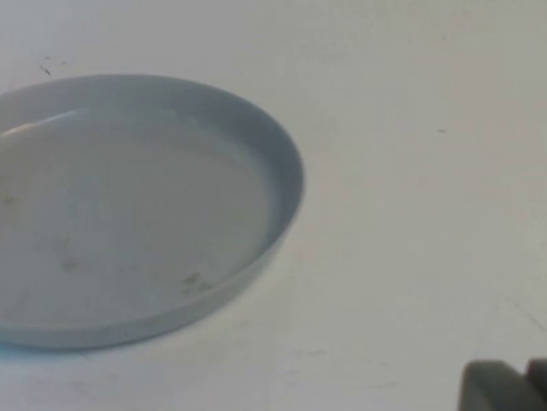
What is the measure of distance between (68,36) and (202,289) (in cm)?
23.9

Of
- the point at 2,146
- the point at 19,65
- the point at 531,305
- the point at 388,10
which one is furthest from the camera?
the point at 388,10

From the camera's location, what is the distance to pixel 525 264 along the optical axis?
1.136 feet

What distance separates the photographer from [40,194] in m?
0.368

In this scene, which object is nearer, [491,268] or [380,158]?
[491,268]

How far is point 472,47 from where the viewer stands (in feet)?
1.614

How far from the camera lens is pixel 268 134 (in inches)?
15.30

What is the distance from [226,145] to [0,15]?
0.678 feet

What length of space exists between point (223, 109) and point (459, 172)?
11.5 cm

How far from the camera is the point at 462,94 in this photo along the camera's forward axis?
451 mm

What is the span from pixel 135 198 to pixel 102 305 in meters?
0.068

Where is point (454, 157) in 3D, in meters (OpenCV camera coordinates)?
(0.085, -0.022, 0.405)

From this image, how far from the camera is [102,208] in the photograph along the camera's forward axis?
1.183ft

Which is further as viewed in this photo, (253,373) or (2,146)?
(2,146)

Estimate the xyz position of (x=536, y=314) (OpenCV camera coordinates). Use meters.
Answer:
(0.099, 0.042, 0.324)

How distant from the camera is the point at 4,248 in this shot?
338 millimetres

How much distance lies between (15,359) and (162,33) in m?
0.262

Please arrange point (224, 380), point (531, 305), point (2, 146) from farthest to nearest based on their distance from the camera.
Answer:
1. point (2, 146)
2. point (531, 305)
3. point (224, 380)

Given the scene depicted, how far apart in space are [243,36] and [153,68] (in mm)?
63

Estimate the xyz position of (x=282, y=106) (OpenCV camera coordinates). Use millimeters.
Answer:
(4, -51, 438)

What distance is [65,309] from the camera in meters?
0.311

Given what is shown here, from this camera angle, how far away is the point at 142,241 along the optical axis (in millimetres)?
344

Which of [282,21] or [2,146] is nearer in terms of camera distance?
[2,146]
